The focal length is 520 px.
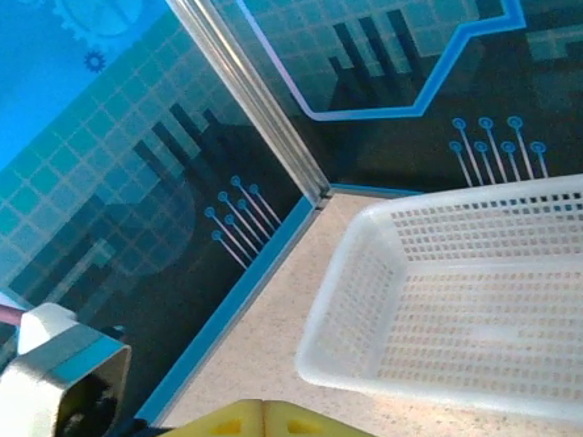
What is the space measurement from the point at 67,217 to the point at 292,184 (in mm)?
420

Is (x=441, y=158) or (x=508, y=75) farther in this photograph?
(x=441, y=158)

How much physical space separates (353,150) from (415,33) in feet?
0.91

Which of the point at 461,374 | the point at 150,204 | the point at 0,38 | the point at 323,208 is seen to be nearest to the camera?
the point at 461,374

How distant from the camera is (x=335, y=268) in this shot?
64.8cm

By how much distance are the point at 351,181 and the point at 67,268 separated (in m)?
0.51

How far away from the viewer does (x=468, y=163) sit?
73.2cm

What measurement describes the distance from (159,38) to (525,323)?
0.63 m

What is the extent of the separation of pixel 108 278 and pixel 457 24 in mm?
576

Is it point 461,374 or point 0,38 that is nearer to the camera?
point 461,374

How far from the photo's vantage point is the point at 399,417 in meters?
0.58

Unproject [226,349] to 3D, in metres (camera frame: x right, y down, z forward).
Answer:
(-0.103, 0.207, 0.799)

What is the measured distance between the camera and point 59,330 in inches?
7.03

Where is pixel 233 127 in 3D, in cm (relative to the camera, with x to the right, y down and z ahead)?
(-10.0, -15.3, 87.2)

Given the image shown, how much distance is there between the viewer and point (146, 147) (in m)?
0.77

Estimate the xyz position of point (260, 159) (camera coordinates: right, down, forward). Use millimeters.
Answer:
(-56, -105, 919)

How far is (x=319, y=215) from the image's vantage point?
92.0cm

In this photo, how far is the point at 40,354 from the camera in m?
0.16

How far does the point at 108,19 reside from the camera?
0.71m

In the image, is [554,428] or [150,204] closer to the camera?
[554,428]

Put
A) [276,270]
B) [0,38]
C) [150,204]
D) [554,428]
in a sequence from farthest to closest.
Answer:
[276,270] > [150,204] > [0,38] > [554,428]

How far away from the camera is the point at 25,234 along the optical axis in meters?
0.67

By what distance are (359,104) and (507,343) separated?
39.1 cm
